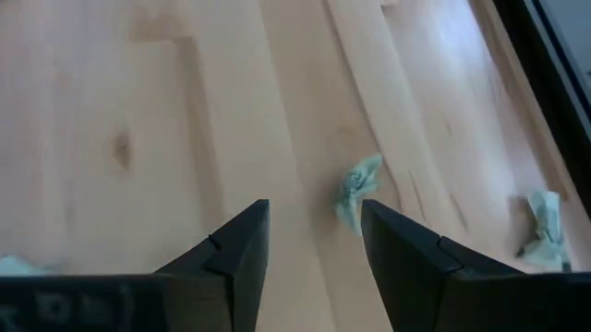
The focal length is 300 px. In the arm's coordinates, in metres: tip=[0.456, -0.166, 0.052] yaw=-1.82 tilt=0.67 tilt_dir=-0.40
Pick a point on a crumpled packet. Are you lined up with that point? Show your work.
Crumpled packet: at (355, 192)
Spot straight below the gripper: (300, 229)
Error right in the picture: about 0.030 m
Error up in the picture: about 0.020 m
Picture right, in the arm's axes = (cos(yaw), sin(yaw)) = (cos(-1.82), sin(-1.82)) = (-0.247, -0.969)
Picture up, in the arm's axes = (-sin(yaw), cos(yaw)) = (0.969, -0.247)
Move = error right * picture right + error up * picture up = 0.030 * (-0.247, -0.969) + 0.020 * (0.969, -0.247) = (0.012, -0.034) m
New position = tip + move = (0.456, -0.166) + (0.012, -0.034) = (0.468, -0.200) m
Length of the move = sqrt(0.012^2 + (-0.034)^2) = 0.036 m
Lined up (within 0.02 m)? 0.036 >= 0.02, so no
